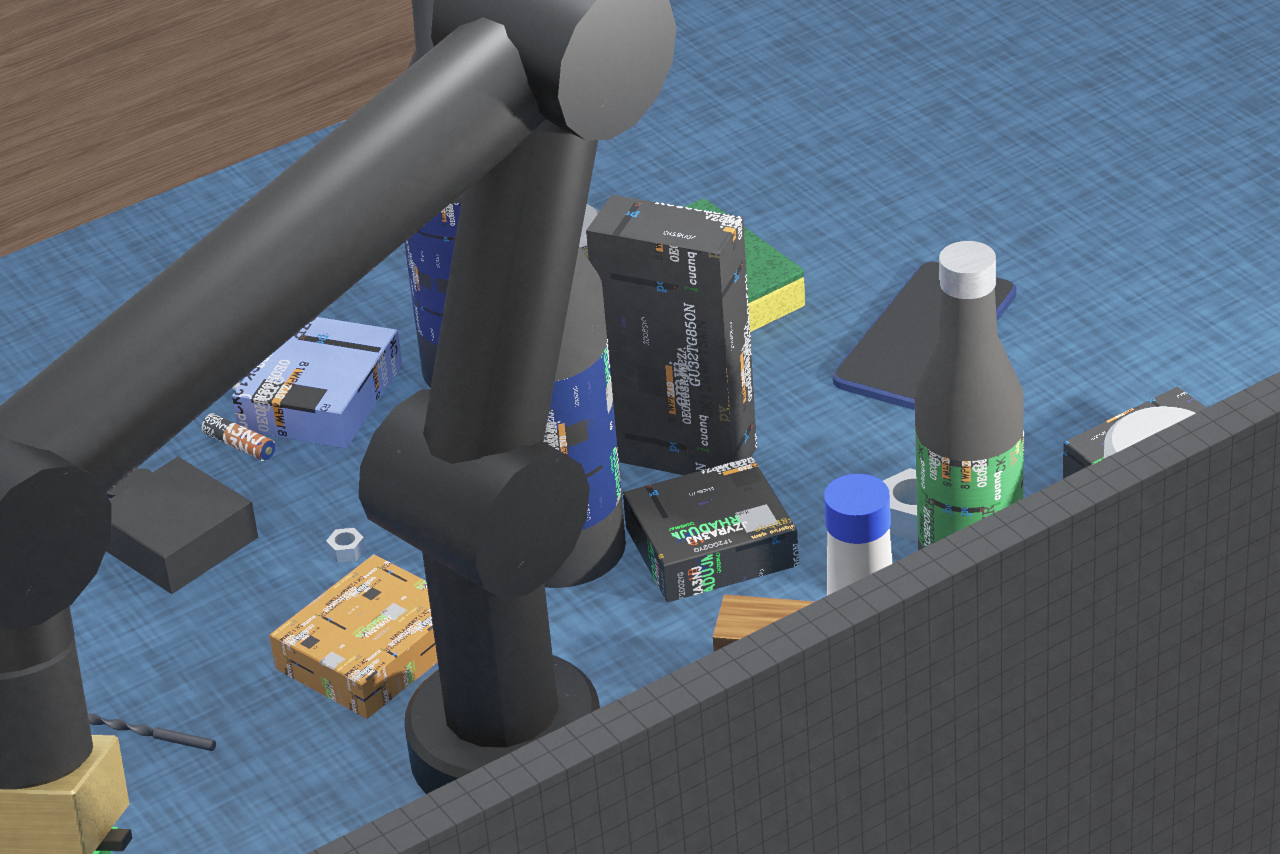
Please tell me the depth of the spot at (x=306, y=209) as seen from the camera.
1.58 metres.
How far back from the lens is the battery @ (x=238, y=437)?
2.09 metres.
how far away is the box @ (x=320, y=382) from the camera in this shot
2.10 metres.
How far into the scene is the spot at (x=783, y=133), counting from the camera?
2.34 metres.
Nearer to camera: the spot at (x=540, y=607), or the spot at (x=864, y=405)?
The spot at (x=540, y=607).
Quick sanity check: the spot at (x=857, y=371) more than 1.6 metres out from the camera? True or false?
True.
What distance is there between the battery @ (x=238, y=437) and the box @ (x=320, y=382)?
0.06 metres.
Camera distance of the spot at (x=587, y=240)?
1.96 metres.
